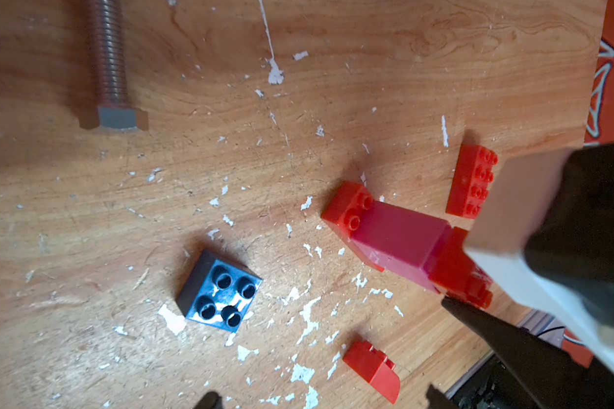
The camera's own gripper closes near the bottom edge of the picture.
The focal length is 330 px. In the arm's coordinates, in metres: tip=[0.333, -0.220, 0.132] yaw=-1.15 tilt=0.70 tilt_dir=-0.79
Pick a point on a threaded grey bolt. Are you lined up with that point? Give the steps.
Threaded grey bolt: at (109, 37)
Spot straight below the gripper: (203, 289)
Gap right in the picture ~ -0.027 m
Gap up in the picture ~ 0.106 m
Picture right, in the arm's axes = (cos(yaw), sin(yaw)) = (cos(-1.15), sin(-1.15)) = (0.408, -0.913)
Picture up, in the arm's axes = (-sin(yaw), cos(yaw)) = (0.913, 0.408)
Move = gap right * picture right + gap up * picture up = -0.027 * (0.408, -0.913) + 0.106 * (0.913, 0.408) = (0.086, 0.068) m
Target = tip + move = (0.333, -0.220) + (0.086, 0.068) = (0.419, -0.152) m
Distance to move = sqrt(0.086**2 + 0.068**2) = 0.110 m
Lined up (within 0.02 m)? 0.110 >= 0.02, so no
